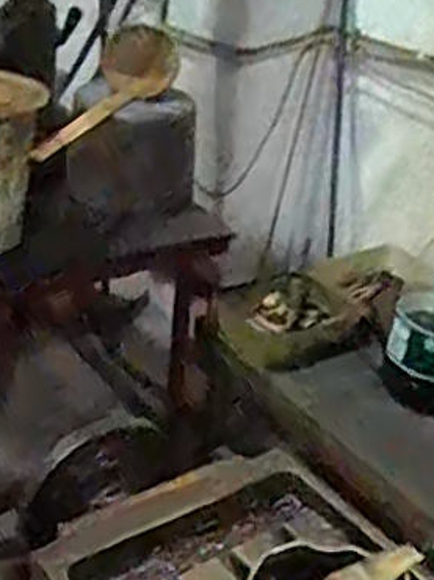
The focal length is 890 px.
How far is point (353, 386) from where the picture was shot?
5.240 feet

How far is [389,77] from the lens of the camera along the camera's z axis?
208.5cm

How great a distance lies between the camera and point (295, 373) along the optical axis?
5.464 ft

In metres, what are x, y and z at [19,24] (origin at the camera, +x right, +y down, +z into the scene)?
(-0.404, -0.541, 1.865)

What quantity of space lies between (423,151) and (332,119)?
23.3 centimetres

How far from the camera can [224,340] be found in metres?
1.75

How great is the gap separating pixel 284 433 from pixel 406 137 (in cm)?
89.6

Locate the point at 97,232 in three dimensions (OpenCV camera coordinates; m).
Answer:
(-0.215, -0.102, 1.614)

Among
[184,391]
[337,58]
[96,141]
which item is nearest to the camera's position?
[96,141]

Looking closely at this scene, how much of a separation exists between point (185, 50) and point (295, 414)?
1086 millimetres

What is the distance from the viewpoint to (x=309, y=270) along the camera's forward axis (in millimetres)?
1873

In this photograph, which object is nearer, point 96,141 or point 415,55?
point 96,141

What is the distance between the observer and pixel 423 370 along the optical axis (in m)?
1.53

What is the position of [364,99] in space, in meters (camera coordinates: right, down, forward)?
(0.347, -0.446, 2.153)

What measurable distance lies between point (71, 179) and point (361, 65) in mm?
882

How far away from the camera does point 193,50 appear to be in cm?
228.7

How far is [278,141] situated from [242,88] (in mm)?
168

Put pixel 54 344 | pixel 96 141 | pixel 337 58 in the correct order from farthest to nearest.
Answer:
pixel 54 344 > pixel 337 58 > pixel 96 141

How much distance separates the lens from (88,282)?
5.553ft

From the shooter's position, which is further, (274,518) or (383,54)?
(383,54)

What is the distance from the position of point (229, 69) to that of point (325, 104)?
9.54 inches

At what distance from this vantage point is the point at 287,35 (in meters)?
2.14

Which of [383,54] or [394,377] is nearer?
[394,377]
